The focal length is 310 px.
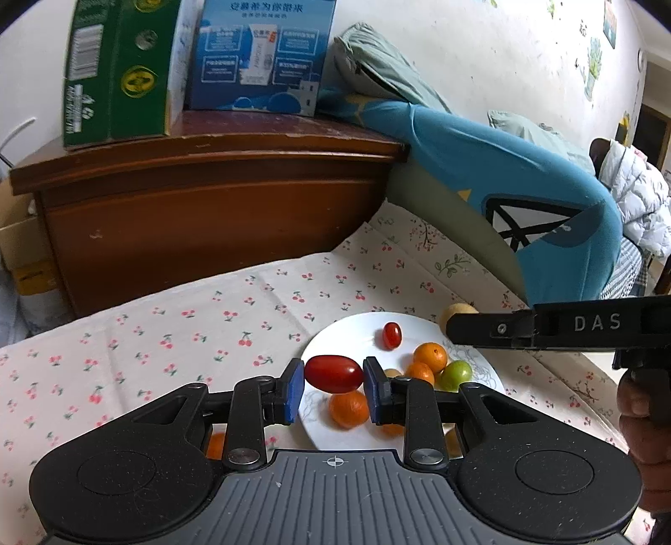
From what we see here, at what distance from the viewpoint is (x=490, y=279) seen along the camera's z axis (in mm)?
321

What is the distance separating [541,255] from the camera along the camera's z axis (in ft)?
0.880

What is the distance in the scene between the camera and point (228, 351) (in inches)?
10.84

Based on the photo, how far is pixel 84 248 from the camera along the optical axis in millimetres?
267

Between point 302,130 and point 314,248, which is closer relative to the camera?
point 302,130

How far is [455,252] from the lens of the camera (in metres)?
0.354

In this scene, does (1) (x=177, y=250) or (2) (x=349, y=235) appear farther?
(2) (x=349, y=235)

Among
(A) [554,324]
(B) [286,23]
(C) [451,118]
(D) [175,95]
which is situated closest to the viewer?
(A) [554,324]

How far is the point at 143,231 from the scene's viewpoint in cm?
29.9

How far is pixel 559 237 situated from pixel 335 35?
68.3 centimetres

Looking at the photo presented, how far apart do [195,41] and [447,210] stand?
52.0cm

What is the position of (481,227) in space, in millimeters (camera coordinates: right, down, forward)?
(166, -72, 327)

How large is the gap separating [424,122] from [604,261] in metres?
0.285

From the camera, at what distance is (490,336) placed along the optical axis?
152 mm

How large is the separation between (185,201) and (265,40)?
34.6 cm

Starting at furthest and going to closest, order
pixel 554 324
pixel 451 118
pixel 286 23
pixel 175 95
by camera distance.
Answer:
pixel 286 23
pixel 451 118
pixel 175 95
pixel 554 324

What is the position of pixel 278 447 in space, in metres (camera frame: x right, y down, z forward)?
(-0.044, 0.120, 0.214)

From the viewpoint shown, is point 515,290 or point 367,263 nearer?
point 515,290

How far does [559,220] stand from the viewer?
0.806 ft

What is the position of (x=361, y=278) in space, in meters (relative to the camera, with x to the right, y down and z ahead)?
(0.033, -0.015, 0.413)

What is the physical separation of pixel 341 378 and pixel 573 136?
6.417 feet

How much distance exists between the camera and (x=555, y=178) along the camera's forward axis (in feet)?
0.790

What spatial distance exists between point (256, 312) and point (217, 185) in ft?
0.483
